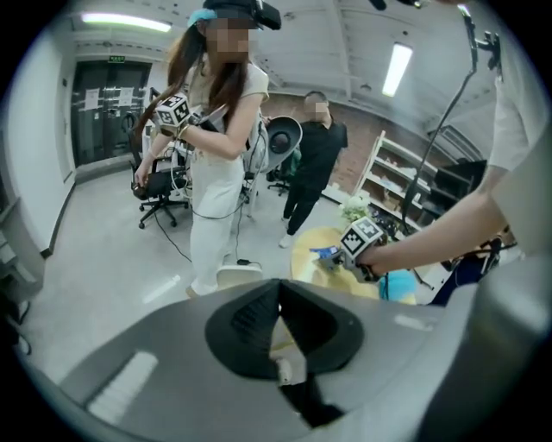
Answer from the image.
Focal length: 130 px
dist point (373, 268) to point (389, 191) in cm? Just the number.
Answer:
325
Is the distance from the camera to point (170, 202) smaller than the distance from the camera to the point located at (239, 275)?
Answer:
No
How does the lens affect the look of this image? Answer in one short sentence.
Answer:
The wide fisheye lens bends the scene and leaves dark corners.
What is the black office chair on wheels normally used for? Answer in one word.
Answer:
Sitting
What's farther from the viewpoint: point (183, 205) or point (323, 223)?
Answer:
point (323, 223)
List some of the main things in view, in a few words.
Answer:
People, office chair, shelves, round table, marker cubes, gripper
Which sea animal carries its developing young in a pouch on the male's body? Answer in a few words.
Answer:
The seahorse
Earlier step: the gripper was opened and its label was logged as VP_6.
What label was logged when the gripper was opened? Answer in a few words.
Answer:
VP_6
